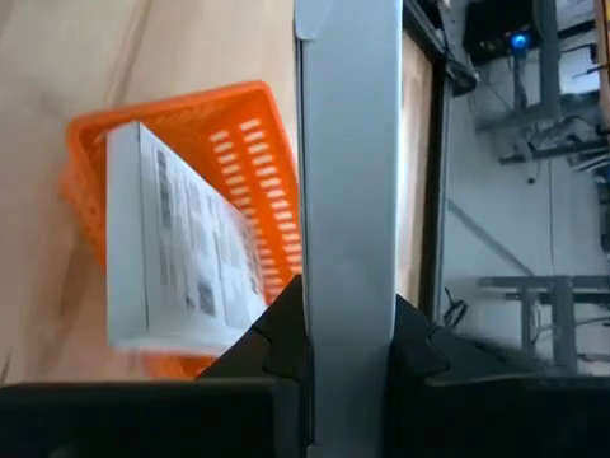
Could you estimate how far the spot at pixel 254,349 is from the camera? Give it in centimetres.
Around 6.7 cm.
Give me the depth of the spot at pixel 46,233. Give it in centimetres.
Approximately 18.3 cm.
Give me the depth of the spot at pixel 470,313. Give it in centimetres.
The camera is 267.0 cm from the spot at pixel 470,313.
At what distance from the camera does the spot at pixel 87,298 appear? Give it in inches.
Roughly 7.6 in.
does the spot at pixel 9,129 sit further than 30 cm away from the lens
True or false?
False.
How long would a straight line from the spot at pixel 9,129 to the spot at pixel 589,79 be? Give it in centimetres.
Approximately 348.7 cm.
